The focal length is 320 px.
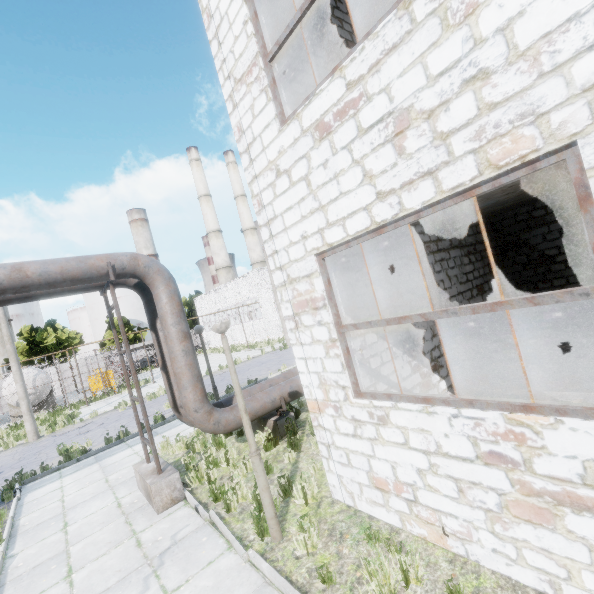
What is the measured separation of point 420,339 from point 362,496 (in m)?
3.66

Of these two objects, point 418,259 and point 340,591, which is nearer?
point 340,591

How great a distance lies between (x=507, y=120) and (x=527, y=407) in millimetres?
2473

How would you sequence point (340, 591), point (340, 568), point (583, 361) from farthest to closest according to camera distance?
point (583, 361) → point (340, 568) → point (340, 591)

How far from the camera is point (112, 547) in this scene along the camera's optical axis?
5.51m

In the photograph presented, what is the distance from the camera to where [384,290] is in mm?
6768

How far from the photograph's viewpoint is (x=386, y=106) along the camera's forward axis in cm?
336

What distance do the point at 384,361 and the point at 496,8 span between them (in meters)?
5.19

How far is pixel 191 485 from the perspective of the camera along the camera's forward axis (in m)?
6.91

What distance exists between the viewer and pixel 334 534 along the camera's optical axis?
4528mm

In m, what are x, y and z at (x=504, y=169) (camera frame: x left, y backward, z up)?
(-1.72, -2.70, 1.06)

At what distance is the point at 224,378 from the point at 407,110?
1873cm

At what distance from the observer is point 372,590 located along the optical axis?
3.56 m

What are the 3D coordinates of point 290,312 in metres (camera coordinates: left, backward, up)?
(0.11, -5.25, -0.26)

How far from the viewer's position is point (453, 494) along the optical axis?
3.63 m

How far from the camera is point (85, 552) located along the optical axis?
558cm

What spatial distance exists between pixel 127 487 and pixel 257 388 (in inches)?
156

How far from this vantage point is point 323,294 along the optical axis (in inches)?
181

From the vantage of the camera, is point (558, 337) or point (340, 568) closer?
point (340, 568)

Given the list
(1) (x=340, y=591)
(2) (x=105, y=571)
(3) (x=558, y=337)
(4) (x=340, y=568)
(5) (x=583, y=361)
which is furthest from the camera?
(3) (x=558, y=337)

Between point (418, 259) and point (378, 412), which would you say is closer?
point (378, 412)

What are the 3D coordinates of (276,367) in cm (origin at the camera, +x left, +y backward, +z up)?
(122, -1872, -414)

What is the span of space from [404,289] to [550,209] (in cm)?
639
